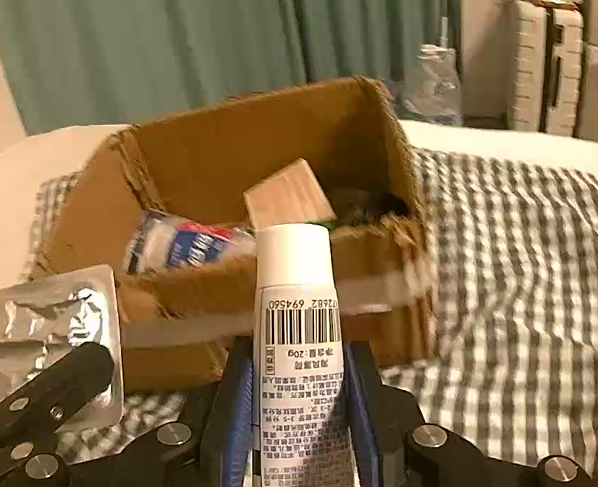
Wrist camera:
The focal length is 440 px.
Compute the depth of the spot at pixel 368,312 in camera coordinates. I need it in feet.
0.9 feet from the camera.
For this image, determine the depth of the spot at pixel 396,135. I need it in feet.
That's 1.0 feet.
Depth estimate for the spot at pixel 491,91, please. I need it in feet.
Looks like 6.4 feet.
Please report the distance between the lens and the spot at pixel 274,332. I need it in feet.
Roughly 0.3 feet.
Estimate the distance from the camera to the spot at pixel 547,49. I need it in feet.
Maybe 4.5 feet.
